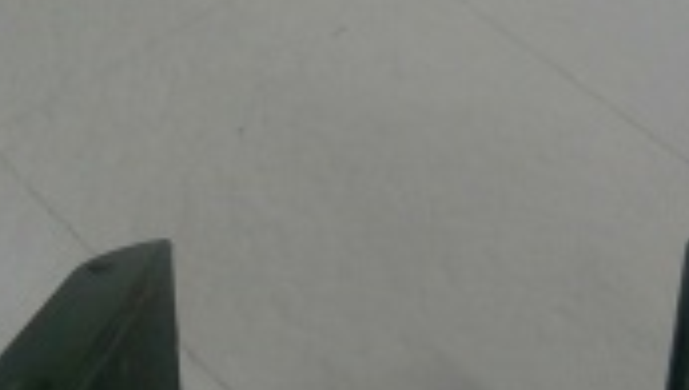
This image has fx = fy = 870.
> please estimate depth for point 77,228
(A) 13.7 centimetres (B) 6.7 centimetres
A
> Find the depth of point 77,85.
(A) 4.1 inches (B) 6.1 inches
B
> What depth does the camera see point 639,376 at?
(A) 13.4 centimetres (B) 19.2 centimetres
A
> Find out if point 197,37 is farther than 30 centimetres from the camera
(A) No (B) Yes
A
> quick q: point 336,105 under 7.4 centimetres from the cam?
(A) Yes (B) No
B
